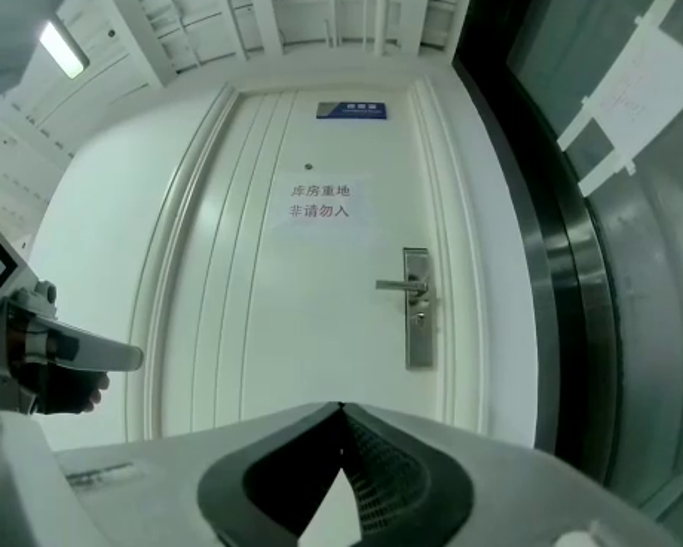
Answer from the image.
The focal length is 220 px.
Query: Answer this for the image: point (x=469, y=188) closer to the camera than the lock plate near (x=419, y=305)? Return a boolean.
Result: false
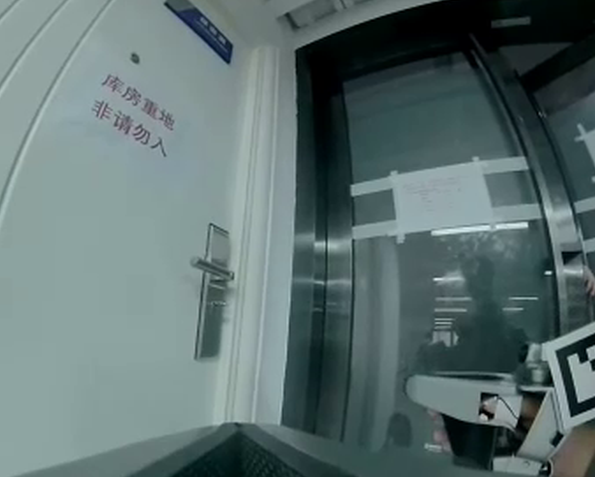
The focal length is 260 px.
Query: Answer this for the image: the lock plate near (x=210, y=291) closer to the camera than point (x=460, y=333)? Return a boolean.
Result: true
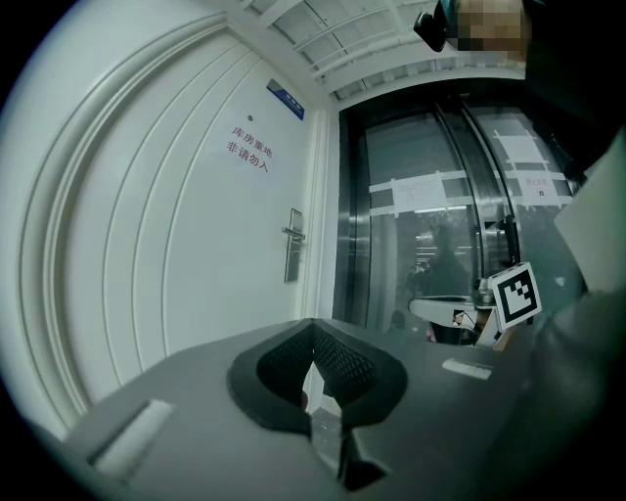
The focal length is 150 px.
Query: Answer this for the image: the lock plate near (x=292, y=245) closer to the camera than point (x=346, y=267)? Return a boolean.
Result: true
